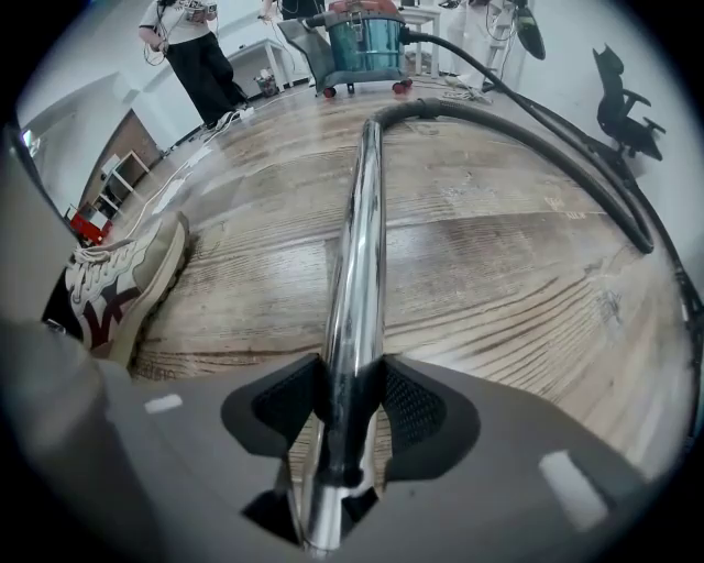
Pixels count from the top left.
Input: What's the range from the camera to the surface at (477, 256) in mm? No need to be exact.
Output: 163 millimetres.
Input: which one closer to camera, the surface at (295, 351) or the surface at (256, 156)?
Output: The surface at (295, 351).
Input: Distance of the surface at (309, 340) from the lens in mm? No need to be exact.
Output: 150 millimetres.
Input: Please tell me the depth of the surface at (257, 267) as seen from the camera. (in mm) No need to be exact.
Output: 183 millimetres.
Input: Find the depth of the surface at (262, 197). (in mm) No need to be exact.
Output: 233 millimetres.
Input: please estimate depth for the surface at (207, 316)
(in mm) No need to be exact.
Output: 164 millimetres.
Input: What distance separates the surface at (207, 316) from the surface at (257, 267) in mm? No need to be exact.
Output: 90 millimetres.
